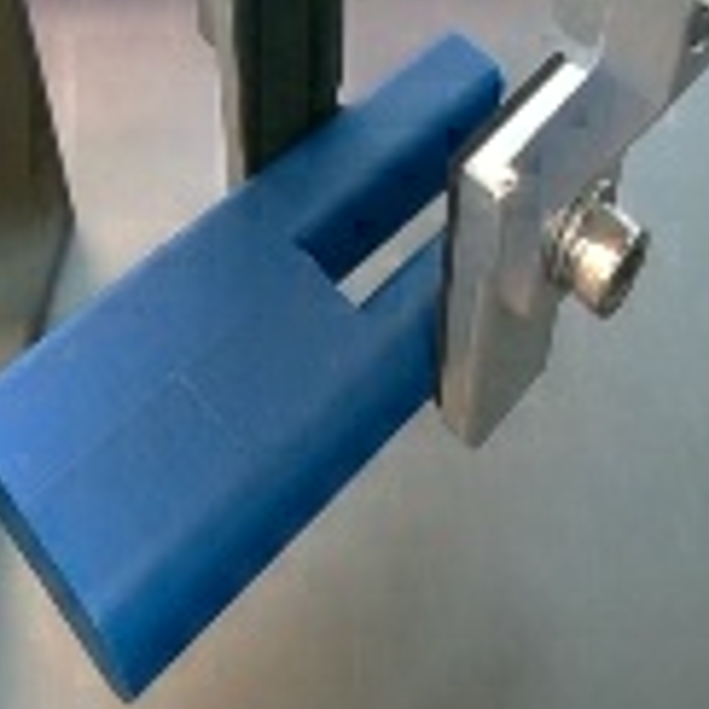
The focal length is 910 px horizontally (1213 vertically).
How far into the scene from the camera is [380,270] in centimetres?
25.6

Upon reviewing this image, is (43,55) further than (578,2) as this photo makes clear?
Yes

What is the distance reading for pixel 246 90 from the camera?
0.138 metres

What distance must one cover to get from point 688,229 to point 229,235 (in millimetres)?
169

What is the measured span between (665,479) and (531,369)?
0.097m

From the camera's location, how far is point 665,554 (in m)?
0.203

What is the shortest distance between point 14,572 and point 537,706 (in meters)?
0.118

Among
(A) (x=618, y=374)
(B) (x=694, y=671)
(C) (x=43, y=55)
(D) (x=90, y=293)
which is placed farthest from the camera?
(C) (x=43, y=55)

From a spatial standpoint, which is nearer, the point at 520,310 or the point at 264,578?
the point at 520,310

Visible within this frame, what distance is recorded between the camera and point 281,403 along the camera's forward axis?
0.122 metres

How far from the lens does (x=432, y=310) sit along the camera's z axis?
0.438 ft

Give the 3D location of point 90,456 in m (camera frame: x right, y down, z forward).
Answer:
(-0.034, 0.010, 0.115)

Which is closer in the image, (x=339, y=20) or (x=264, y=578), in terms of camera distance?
(x=339, y=20)

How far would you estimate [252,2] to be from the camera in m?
0.131

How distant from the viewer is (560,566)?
20.2 centimetres

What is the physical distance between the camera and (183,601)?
0.109 metres

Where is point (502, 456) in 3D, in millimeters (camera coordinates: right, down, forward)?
(36, 19, 219)

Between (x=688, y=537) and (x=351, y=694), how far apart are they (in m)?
0.082

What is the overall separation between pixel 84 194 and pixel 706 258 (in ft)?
0.595

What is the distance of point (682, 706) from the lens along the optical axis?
7.19 inches

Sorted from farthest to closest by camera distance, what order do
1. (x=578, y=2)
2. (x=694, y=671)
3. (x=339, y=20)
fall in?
(x=694, y=671) > (x=339, y=20) > (x=578, y=2)

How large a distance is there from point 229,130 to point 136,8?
208 mm

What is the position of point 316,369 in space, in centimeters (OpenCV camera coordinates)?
(-0.5, 0.2, 12.6)
